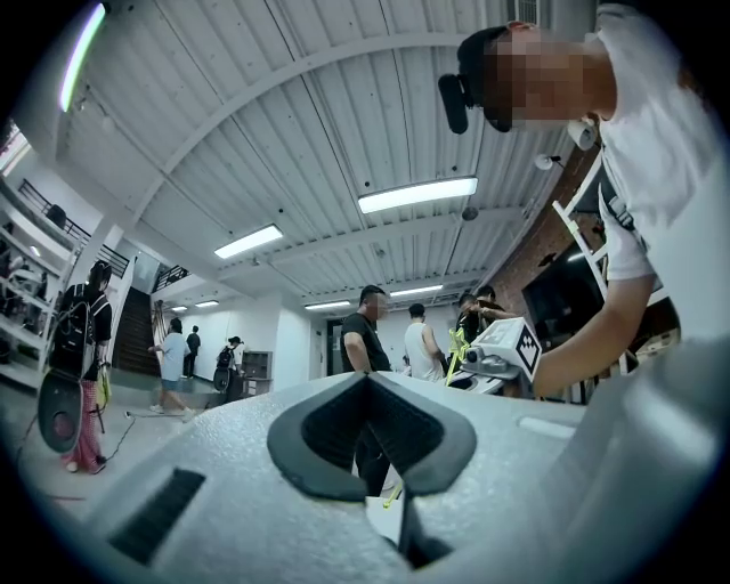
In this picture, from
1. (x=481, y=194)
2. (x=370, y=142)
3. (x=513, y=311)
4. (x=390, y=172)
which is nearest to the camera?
(x=370, y=142)

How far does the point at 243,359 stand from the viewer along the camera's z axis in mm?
3633

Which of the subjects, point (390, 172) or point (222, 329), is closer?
point (390, 172)

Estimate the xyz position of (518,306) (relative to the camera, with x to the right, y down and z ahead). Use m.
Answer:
(2.956, 0.316, 2.697)

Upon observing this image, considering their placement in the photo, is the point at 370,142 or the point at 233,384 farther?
the point at 233,384

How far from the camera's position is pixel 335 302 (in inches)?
173.26

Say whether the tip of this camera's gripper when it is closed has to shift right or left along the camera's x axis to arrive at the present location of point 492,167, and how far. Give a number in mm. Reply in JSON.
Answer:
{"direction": "right", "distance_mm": 1582}

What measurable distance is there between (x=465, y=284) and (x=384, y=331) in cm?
269.4

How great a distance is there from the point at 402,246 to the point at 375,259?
23.33 inches

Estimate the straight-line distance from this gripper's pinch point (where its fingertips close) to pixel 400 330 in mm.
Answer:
4766

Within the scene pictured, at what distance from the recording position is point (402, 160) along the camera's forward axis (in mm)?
1628

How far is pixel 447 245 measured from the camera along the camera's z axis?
3.088m

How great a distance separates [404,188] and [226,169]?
203.8 centimetres

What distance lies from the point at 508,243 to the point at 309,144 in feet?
13.013

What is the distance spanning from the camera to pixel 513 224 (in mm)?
2422

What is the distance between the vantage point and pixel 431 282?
4.201 metres

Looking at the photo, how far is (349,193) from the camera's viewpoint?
2003 millimetres

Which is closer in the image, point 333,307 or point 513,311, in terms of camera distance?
point 513,311

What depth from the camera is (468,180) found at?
140.8 cm

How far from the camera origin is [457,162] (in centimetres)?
160.3

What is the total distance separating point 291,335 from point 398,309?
3.029 meters

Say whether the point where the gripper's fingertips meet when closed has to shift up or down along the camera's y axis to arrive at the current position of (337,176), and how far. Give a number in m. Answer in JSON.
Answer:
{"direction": "up", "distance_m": 1.375}

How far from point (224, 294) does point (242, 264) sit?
209.7cm

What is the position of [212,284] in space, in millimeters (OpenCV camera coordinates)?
(-4014, -142, 3636)

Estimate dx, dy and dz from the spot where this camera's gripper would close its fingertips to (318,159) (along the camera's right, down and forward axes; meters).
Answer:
(-0.516, -1.466, 1.449)

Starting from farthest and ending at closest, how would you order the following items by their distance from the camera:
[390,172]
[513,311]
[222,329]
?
[222,329]
[513,311]
[390,172]

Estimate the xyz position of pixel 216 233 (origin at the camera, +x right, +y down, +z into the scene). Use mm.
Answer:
(-2497, -948, 2259)
